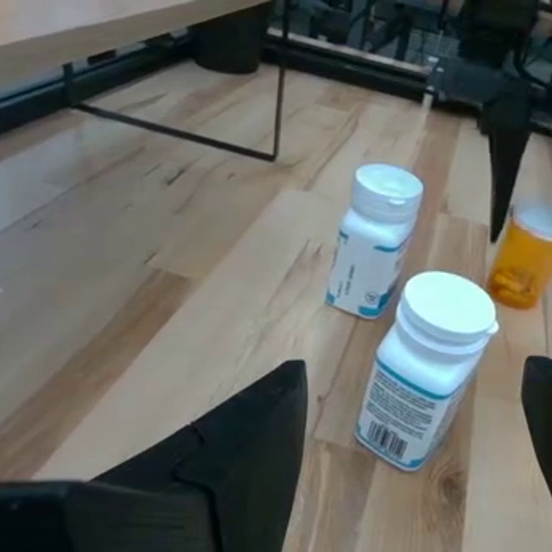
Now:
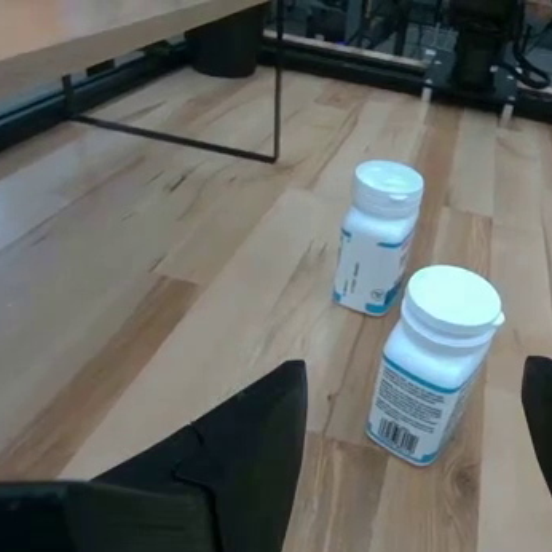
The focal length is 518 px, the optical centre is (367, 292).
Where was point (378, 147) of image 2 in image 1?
[378, 151]
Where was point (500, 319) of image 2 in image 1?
[494, 328]
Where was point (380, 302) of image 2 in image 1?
[374, 305]
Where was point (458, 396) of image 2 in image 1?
[449, 403]
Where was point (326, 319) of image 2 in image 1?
[319, 320]
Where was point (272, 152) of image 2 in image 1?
[271, 150]
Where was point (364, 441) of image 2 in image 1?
[353, 443]
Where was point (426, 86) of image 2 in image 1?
[427, 93]
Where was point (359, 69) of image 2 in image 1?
[361, 71]
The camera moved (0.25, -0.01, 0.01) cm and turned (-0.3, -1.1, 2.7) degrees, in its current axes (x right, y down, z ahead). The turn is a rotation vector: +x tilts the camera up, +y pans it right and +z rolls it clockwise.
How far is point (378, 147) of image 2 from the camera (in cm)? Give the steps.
Same point in image 1: (378, 151)
Lens distortion: small
With the camera's turn undone = (378, 151) rotated by (0.3, 1.1, -2.7) degrees = (381, 147)
Shift in x = 381 - 378 = 3 px, too small to triangulate
Depth: about 53.8 cm
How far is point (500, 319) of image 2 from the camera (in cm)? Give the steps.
Same point in image 1: (494, 328)
Lens distortion: small
With the camera's turn undone = (494, 328) rotated by (0.3, 1.1, -2.7) degrees = (506, 319)
Shift in x = 506 - 500 = 6 px, too small to triangulate
Depth: about 20.7 cm
